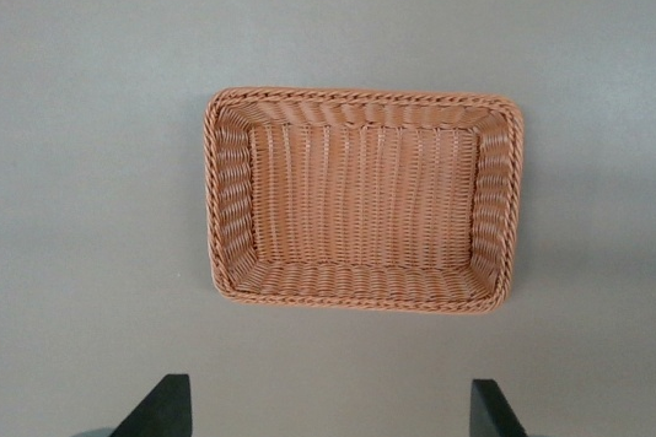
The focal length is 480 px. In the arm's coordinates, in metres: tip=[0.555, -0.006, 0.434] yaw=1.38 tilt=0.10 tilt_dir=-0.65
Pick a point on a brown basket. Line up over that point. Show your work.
Brown basket: pixel (353, 198)
Spot straight below the gripper: (368, 213)
Error right in the image ≈ -0.018 m
Error up in the image ≈ 0.020 m
Image right, in the arm's axes = (cos(yaw), sin(yaw)) = (cos(1.38), sin(1.38)) = (0.190, 0.982)
Image up, in the arm's axes = (-sin(yaw), cos(yaw)) = (-0.982, 0.190)
Move = error right × image right + error up × image up = -0.018 × (0.190, 0.982) + 0.020 × (-0.982, 0.190) = (-0.023, -0.014) m
Target = tip + move = (0.555, -0.006) + (-0.023, -0.014) = (0.532, -0.020) m
Length of the move = √((-0.023)² + (-0.014)²) = 0.027 m
Lined up already (within 0.02 m)? 0.027 ≥ 0.02, so no
